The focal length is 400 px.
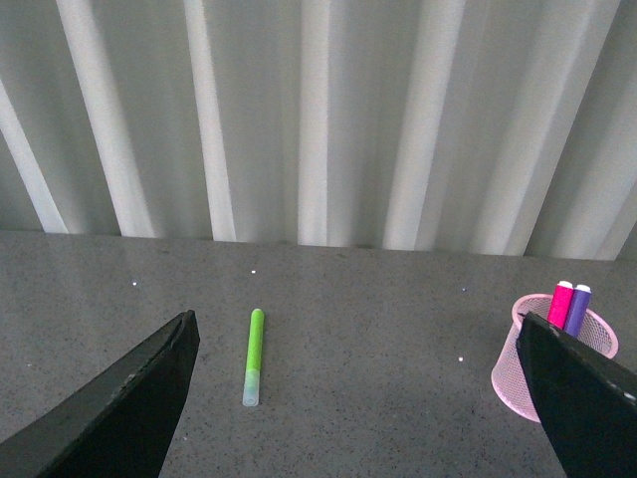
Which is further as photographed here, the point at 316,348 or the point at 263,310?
the point at 263,310

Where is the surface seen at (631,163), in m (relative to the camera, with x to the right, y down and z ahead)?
(0.451, -0.117, 0.567)

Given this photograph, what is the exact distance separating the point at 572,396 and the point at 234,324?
457 mm

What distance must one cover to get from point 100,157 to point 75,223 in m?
0.14

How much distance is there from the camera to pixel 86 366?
1.437 ft

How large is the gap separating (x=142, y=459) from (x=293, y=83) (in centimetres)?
55.6

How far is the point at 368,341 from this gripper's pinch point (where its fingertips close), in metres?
0.40

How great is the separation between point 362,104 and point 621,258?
0.53m

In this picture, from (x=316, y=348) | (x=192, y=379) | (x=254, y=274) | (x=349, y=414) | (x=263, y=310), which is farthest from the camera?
(x=254, y=274)

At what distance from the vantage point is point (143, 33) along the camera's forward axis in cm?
53.4

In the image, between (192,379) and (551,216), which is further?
(551,216)

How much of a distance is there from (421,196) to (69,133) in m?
0.56

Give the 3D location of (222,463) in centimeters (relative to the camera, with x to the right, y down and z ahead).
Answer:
(-8.5, 19.4, 35.1)

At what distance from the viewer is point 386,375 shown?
441 millimetres

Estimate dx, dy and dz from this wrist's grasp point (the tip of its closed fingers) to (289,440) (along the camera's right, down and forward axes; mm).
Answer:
(-36, 163, 270)

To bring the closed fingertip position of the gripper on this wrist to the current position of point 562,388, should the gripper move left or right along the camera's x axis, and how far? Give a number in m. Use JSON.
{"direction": "right", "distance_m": 0.043}

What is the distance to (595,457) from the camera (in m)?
0.08

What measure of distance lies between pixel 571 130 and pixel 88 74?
2.238 ft

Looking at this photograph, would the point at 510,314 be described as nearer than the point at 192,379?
No

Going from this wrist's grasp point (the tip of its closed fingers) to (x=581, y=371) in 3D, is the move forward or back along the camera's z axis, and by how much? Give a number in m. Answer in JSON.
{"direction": "back", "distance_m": 0.024}

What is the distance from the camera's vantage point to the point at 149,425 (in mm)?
77

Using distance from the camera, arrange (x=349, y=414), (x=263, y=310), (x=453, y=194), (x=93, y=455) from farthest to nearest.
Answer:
(x=453, y=194)
(x=263, y=310)
(x=349, y=414)
(x=93, y=455)

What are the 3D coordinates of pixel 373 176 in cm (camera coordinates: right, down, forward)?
(8.9, -11.0, 64.2)

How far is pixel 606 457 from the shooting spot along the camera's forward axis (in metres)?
0.07

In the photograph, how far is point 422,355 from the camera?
0.47m

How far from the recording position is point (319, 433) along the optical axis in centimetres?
37.9

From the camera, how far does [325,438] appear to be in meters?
0.38
